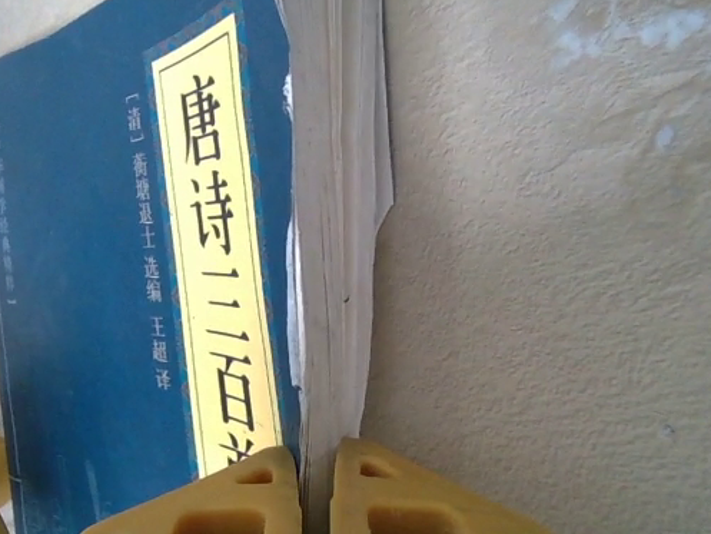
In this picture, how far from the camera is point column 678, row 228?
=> ~0.075 metres
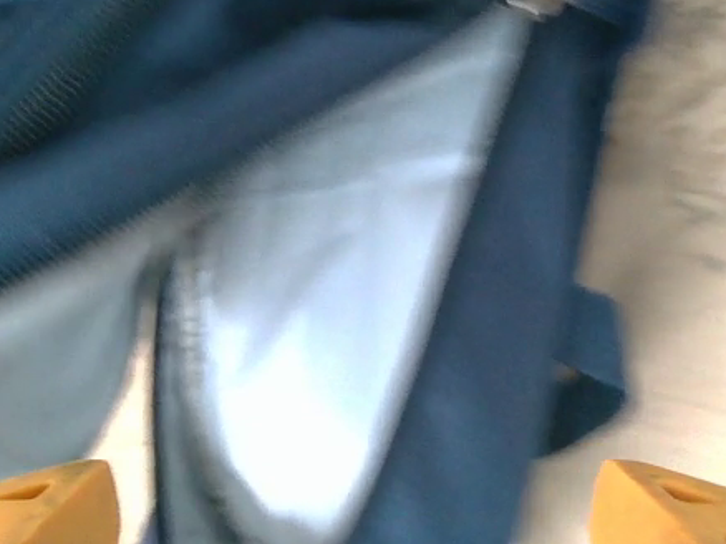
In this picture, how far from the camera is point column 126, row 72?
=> ~0.144 metres
